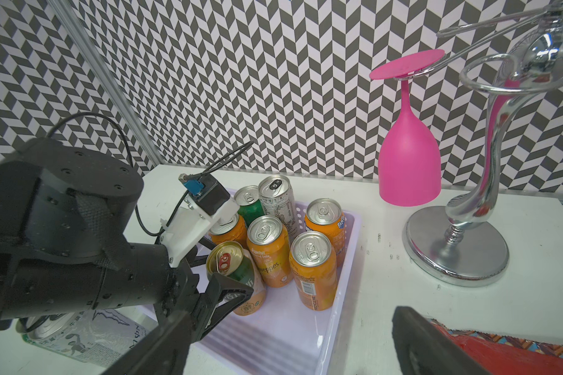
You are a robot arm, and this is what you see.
Question: What is the distance that the fingertips are from the tall silver-grey can at <276, 198> in inches?
Answer: Straight-line range from the fingertips to the tall silver-grey can at <276, 198>: 9.4 inches.

